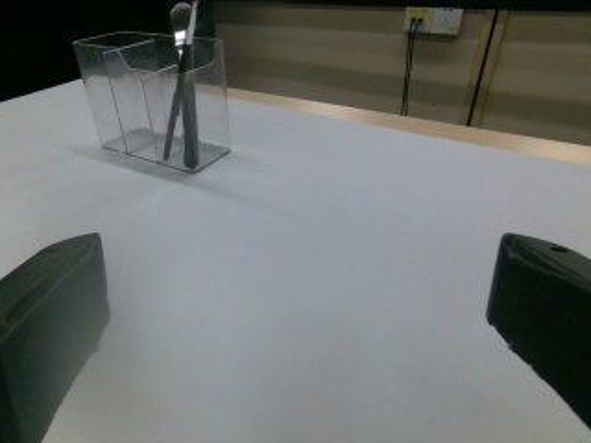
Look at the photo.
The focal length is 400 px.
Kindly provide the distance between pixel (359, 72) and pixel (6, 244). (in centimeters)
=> Around 144.1 centimeters
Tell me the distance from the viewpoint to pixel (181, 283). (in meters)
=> Around 0.231 meters
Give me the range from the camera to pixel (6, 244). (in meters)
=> Around 0.258 meters
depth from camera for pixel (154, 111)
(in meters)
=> Around 0.324 meters
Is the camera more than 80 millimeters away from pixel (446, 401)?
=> Yes
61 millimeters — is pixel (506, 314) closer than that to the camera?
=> No
